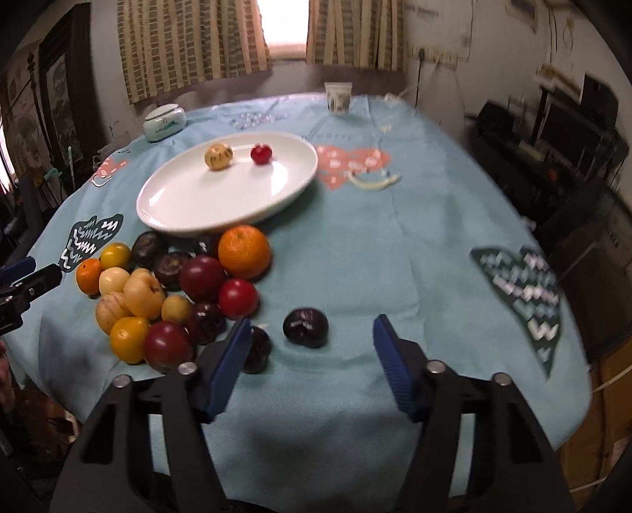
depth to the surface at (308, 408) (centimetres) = 13
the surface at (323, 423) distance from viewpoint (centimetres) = 12
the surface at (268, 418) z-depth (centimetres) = 13
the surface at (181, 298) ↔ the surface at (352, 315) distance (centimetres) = 14
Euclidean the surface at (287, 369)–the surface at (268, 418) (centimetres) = 4
